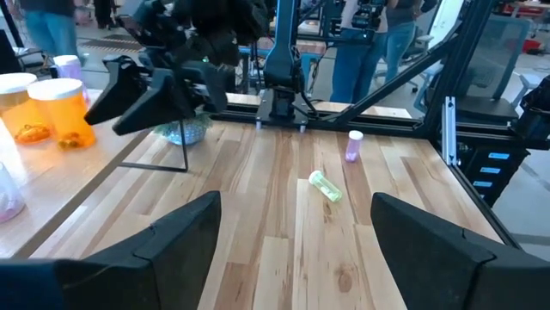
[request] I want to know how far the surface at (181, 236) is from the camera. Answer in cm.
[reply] Approximately 7.0 cm.
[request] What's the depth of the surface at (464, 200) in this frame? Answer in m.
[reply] Approximately 0.491 m.
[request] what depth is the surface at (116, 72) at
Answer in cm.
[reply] Approximately 29.3 cm.
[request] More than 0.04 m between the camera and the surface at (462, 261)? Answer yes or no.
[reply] Yes.
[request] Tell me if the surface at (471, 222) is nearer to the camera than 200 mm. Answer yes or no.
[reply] No.
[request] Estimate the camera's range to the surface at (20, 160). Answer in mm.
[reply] Approximately 280 mm.
